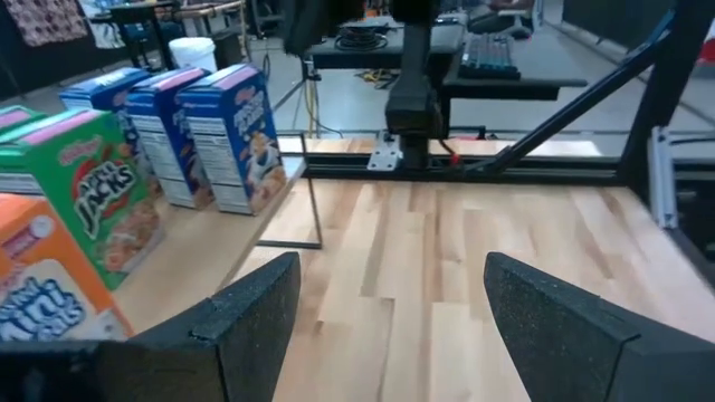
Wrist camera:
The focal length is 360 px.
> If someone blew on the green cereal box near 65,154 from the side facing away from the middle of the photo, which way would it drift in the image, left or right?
Right.
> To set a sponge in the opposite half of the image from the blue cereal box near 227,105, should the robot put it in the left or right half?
Right.
